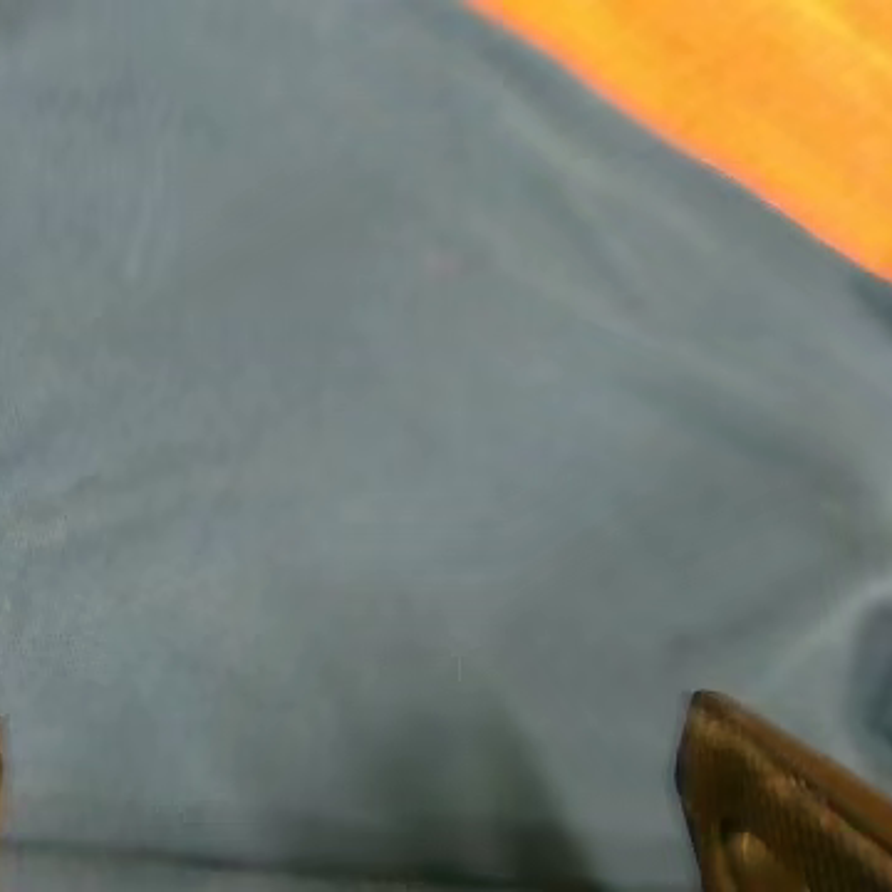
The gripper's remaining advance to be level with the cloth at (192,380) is 12.7 cm.
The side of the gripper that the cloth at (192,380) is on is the left.
